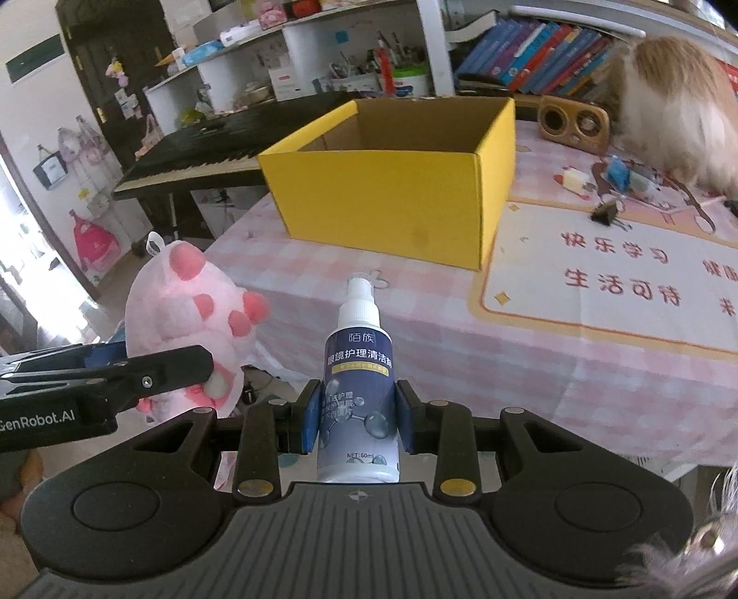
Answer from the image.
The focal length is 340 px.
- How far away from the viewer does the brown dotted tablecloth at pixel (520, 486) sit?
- not in frame
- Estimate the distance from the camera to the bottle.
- about 12.5 cm
